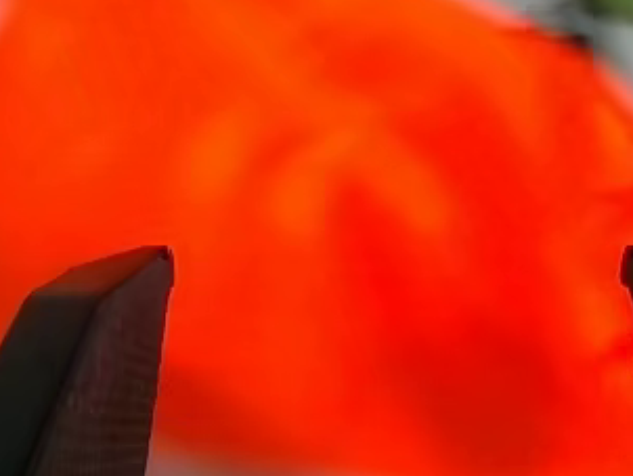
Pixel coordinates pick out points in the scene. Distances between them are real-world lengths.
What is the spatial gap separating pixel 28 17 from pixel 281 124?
5.2 centimetres

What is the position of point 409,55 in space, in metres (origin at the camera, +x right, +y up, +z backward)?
(0.020, 0.040, -0.179)

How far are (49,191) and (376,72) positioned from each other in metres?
0.07

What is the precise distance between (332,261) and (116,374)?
6.3 cm

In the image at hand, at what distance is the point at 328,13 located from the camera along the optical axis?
18.3 cm

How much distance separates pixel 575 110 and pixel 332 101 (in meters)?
0.06

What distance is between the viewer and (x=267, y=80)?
16.3 centimetres

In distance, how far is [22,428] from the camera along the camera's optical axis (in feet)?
0.21

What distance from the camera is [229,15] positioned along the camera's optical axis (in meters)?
0.17

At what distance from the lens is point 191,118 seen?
0.15 m

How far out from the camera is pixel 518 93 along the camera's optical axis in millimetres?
178

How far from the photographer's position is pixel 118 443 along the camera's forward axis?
0.08 meters

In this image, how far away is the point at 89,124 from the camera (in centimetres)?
14.6

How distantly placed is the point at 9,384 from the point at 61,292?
14 mm

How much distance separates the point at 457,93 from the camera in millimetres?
173

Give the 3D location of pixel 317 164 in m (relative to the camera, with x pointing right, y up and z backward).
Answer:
(0.000, 0.013, -0.149)

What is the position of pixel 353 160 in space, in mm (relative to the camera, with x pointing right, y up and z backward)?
(7, 14, -152)
